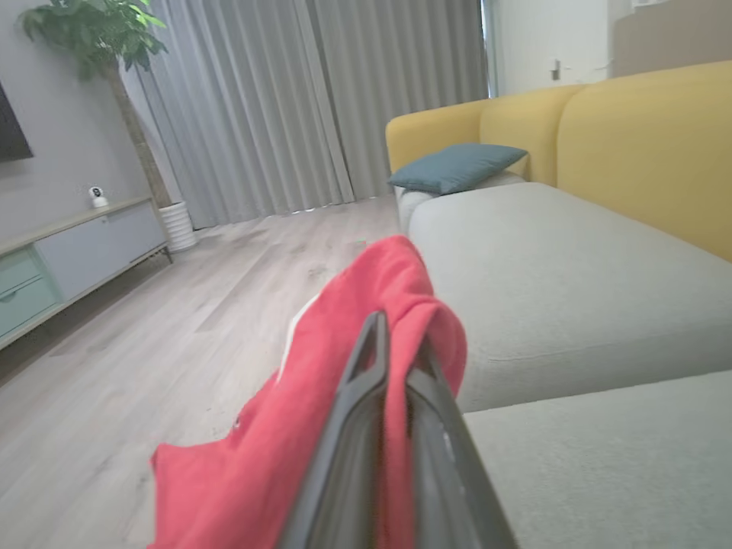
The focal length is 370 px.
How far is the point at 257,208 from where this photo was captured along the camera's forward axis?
3740 mm

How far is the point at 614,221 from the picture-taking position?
34.66 inches

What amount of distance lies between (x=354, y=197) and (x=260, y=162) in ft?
3.052

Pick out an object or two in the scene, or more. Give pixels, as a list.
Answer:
- garment (329, 365)

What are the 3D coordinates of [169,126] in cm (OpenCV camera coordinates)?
(-177.4, -133.6, 350.8)

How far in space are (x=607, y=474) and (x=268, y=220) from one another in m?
3.535

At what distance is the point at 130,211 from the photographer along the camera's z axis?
2438mm

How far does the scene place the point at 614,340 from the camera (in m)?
0.516

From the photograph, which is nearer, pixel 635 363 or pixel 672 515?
pixel 672 515

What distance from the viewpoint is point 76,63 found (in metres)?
2.666

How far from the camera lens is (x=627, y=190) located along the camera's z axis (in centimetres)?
98.7

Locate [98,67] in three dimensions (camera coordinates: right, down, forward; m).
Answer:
(-1.890, -1.467, 2.733)

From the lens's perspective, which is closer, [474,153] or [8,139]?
[474,153]

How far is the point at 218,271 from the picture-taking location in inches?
93.83

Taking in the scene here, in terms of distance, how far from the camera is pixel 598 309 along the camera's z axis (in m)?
0.559

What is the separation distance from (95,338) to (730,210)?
2319 mm

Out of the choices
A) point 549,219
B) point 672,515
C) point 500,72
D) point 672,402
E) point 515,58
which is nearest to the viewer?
point 672,515

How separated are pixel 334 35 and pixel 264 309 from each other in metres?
2.630
